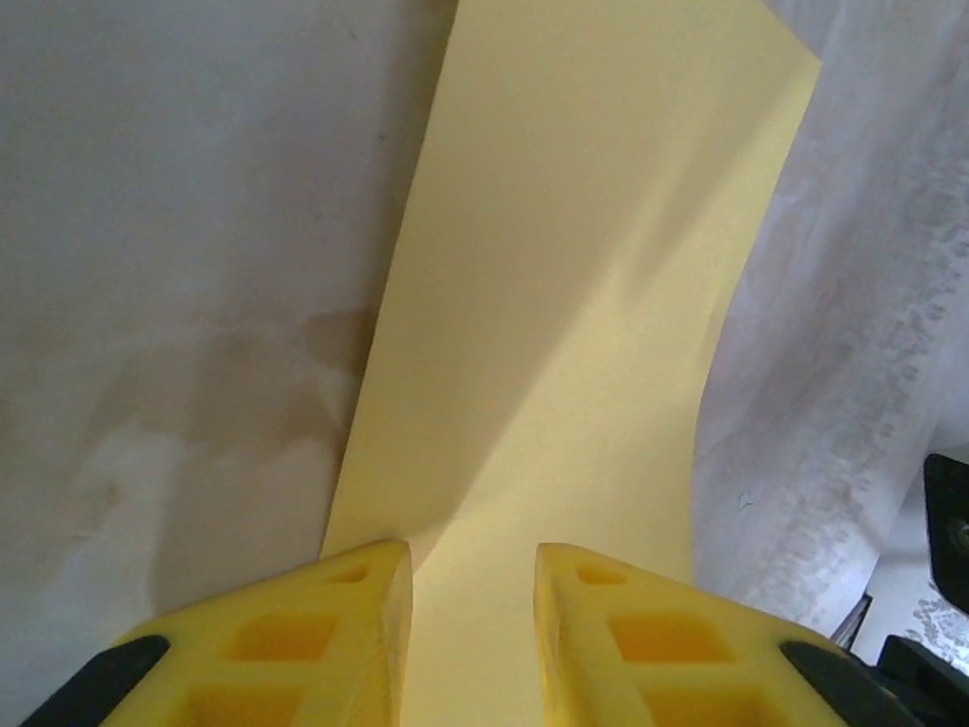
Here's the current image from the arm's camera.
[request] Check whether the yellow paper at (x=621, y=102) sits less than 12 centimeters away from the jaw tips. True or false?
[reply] True
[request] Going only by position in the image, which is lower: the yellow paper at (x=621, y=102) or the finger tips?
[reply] The finger tips
